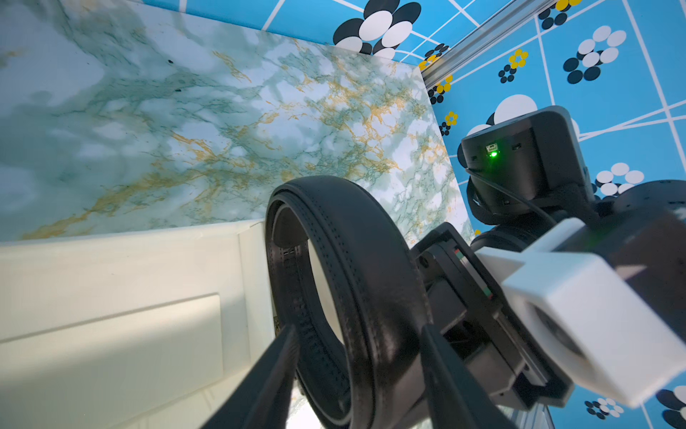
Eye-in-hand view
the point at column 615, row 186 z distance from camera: 41.3 centimeters
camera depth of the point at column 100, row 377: 15.9 centimeters
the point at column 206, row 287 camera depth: 20.6 centimeters
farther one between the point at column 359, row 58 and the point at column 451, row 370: the point at column 359, row 58
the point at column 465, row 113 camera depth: 55.9 centimeters
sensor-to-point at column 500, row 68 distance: 49.5 centimeters
